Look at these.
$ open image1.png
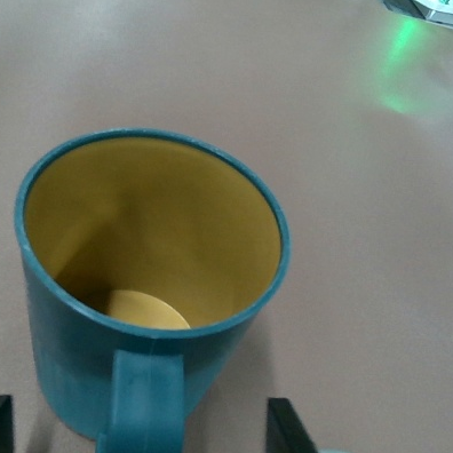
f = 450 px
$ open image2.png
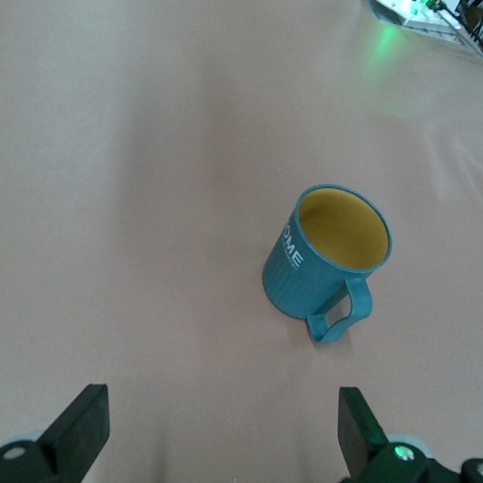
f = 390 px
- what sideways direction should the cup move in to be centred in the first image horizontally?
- Right.
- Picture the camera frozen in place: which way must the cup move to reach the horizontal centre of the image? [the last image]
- Left.
